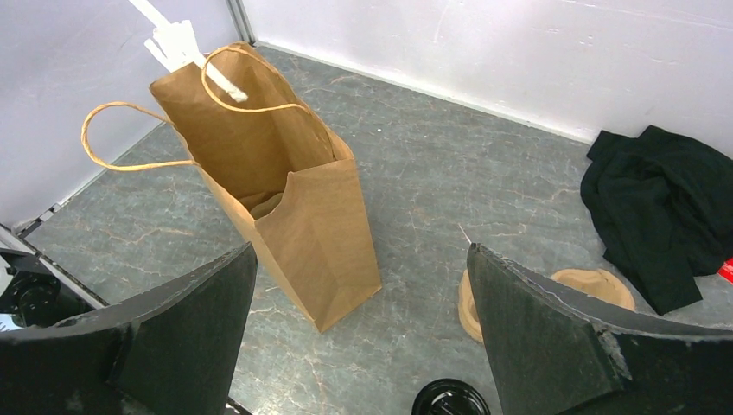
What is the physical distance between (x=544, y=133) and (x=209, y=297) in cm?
78.8

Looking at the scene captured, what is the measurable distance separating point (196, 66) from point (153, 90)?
0.059 meters

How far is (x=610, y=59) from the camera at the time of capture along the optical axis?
63.0 cm

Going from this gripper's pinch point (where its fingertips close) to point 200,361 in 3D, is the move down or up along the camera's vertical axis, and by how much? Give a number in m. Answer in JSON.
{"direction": "down", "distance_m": 0.024}

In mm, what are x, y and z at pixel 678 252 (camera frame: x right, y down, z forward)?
(450, 63, 532)

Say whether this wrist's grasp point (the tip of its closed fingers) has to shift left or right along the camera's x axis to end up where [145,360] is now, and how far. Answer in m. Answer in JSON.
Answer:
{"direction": "left", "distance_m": 0.042}

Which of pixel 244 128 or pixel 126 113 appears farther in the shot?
pixel 126 113

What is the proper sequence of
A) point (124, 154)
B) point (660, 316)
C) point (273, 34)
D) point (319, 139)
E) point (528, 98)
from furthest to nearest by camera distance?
point (273, 34) → point (124, 154) → point (528, 98) → point (660, 316) → point (319, 139)

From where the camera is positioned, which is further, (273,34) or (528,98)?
(273,34)

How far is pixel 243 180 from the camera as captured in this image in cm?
60.4

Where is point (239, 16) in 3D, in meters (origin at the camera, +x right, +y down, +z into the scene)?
(-0.340, -0.519, 1.003)

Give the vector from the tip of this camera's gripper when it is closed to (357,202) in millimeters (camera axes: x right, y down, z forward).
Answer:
(-6, -23, 233)

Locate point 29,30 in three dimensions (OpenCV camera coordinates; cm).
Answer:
(-59.6, -31.7, 66.1)

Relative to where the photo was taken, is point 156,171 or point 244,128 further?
point 156,171

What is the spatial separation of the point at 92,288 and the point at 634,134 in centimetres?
101.3

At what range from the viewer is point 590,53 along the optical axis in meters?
0.640

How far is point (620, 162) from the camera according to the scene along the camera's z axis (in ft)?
2.143

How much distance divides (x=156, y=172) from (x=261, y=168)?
0.317 m

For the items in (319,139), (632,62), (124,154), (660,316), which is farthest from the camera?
(124,154)

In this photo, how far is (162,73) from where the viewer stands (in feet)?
2.953

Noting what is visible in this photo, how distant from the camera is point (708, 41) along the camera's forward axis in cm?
54.8

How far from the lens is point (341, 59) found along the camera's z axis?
937 mm

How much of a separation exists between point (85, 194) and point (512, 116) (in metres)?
0.898

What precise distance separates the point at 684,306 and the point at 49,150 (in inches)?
45.13

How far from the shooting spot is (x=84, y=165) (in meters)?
0.818

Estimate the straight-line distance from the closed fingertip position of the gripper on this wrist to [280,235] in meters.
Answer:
0.207

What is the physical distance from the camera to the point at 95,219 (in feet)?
2.346
